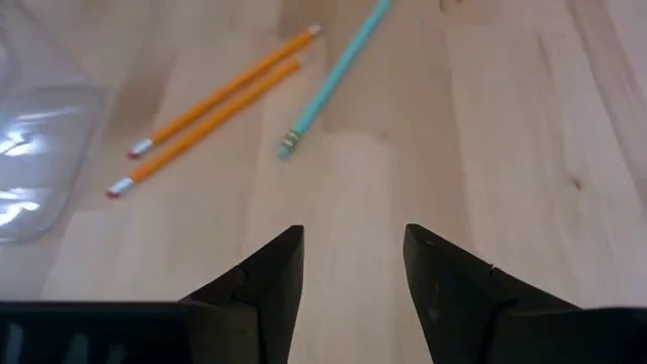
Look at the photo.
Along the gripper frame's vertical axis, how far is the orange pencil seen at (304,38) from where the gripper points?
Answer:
up by 7.8 centimetres
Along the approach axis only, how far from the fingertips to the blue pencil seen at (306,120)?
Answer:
14.4 centimetres
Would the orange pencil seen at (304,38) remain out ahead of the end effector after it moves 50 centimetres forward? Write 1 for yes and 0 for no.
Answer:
0
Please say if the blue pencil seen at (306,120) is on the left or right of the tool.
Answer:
left
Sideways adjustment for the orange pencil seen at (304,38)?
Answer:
left by 2.9 centimetres
